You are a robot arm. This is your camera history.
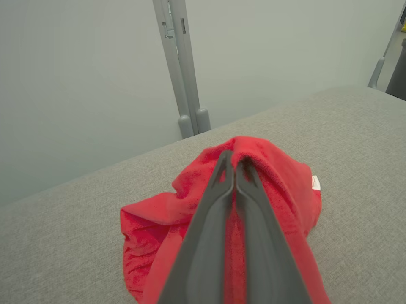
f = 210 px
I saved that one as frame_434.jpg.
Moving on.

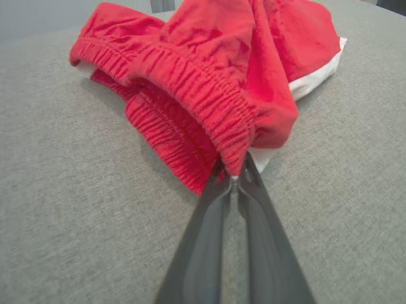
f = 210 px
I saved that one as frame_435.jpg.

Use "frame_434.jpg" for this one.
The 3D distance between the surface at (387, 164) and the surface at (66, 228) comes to 17.4 inches.
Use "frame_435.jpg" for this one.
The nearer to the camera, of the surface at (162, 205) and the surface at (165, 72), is the surface at (165, 72).
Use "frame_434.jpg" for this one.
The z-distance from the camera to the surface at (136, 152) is 26.5 inches.
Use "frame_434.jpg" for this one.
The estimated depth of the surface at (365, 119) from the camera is 14.1 inches.
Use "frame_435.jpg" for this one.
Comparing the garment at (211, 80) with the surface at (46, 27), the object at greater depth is the surface at (46, 27).
